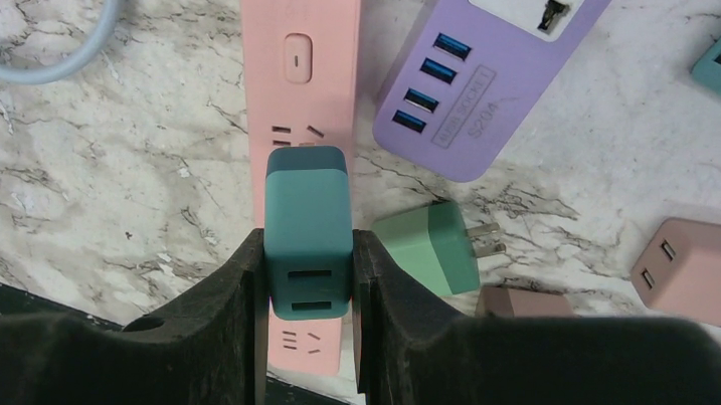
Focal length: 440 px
1. In this picture, how far from the camera is the teal plug at [306, 198], in meters? A rough figure will do. Tell me briefly.
Estimated at 0.13 m.
2. Need depth of the purple power strip from the camera. Answer in meters. A rough figure will do. Answer in a sentence.
Its depth is about 0.17 m.
3. What's the span of the teal plug at [306, 198] along its longest direction, in meters? A rough figure will do. Tell me briefly.
Estimated 0.06 m.
4. Could you tell me whether the teal plug at [306, 198] would fit into a gap 0.041 m wide? Yes or no?
yes
